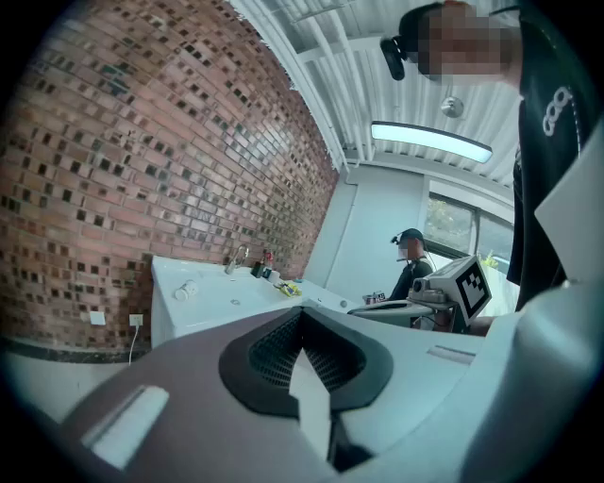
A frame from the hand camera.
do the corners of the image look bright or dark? dark, heavy vignetting
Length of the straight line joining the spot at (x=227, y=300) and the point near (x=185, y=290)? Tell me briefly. About 26.6 cm, straight-line.
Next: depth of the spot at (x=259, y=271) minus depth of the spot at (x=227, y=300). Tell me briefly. Close to 48.2 cm.
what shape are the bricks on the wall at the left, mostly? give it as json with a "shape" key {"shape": "rectangular"}
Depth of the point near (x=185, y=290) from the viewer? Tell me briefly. The camera is 45.7 cm from the point near (x=185, y=290).
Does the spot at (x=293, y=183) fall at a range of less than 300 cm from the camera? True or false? true
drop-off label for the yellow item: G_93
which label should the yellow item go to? G_93
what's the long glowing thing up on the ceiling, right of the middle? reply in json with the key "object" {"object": "ceiling light"}
